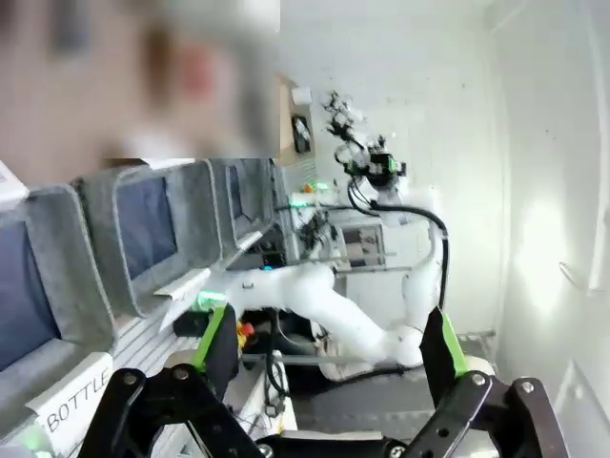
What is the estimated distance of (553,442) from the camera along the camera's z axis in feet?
0.214

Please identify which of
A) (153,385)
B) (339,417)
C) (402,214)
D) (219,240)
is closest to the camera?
(153,385)

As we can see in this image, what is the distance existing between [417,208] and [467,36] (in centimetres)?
304.4

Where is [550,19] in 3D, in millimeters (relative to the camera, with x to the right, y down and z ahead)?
(1867, -1630, 1765)

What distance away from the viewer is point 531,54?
7.171 feet

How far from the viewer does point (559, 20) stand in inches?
65.18

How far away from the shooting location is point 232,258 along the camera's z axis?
797 mm

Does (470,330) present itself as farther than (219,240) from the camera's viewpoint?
Yes

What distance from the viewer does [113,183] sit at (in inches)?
16.38

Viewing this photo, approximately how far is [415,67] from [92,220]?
134.81 inches

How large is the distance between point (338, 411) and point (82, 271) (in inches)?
120.14

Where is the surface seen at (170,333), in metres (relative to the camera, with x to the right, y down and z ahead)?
(-0.367, 0.271, 0.869)

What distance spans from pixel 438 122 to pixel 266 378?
117.64 inches

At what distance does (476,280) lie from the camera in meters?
3.559

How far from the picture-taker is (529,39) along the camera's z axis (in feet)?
7.008

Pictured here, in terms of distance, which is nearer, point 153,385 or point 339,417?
point 153,385

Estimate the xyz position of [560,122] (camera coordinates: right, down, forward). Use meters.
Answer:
(1.949, -0.848, 2.020)

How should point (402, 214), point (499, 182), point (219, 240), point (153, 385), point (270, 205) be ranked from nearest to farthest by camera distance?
point (153, 385), point (219, 240), point (402, 214), point (270, 205), point (499, 182)

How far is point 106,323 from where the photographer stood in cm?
38.5

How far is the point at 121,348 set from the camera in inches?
26.81

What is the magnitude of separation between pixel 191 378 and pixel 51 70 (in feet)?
1.720

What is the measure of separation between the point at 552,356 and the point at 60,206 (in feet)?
10.730
